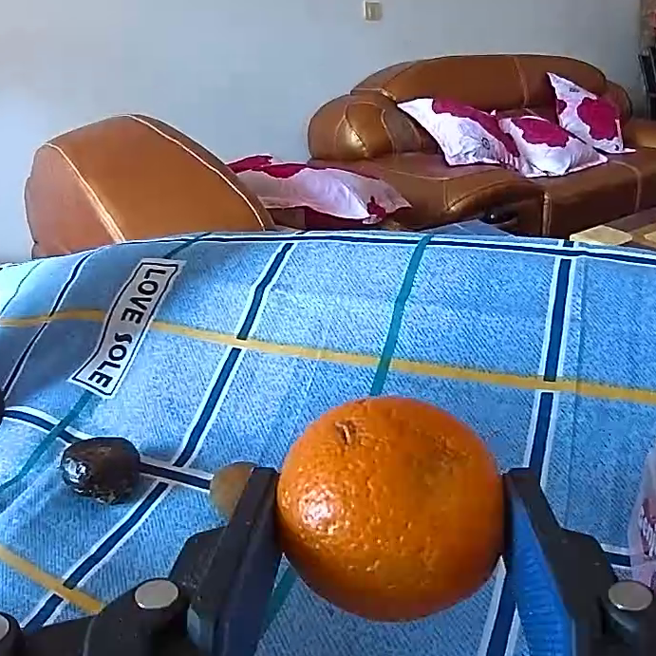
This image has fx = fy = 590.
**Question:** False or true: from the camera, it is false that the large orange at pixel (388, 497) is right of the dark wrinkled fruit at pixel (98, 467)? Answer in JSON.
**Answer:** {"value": "false"}

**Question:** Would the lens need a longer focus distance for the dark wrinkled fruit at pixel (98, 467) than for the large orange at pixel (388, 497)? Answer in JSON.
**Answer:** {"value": "yes"}

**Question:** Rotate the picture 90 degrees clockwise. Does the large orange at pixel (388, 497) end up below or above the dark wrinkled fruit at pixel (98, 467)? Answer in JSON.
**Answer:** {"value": "below"}

